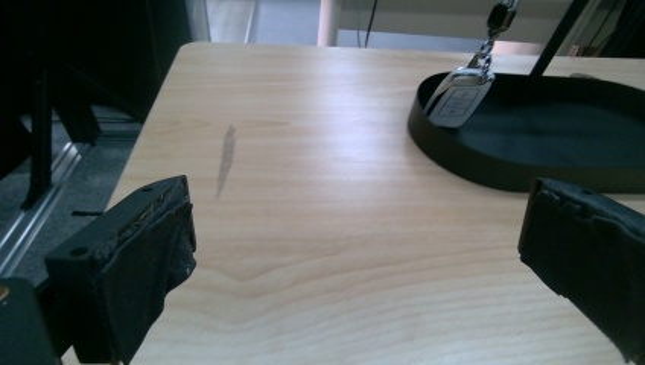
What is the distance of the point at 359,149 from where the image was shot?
290 millimetres

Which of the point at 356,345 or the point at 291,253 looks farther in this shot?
the point at 291,253

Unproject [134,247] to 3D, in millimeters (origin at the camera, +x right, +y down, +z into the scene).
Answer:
(-37, 13, 64)

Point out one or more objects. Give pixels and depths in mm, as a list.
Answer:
- fob [458,96]: 285 mm

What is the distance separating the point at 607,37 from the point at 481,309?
5.743ft

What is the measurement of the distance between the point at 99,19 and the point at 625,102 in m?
1.339

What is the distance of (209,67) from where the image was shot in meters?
0.379

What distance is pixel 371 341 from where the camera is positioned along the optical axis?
0.170 m

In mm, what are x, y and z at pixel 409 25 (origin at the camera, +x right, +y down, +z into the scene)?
(365, -661, 1377)

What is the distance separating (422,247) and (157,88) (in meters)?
1.283

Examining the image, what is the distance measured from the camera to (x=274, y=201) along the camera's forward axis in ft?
0.774

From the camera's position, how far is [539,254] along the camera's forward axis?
0.084 metres

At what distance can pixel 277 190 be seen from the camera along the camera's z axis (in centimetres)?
24.5

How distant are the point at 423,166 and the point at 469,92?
0.244ft

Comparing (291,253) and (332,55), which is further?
(332,55)

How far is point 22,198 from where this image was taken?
101.9cm

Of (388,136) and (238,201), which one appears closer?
(238,201)

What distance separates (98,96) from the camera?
1202mm
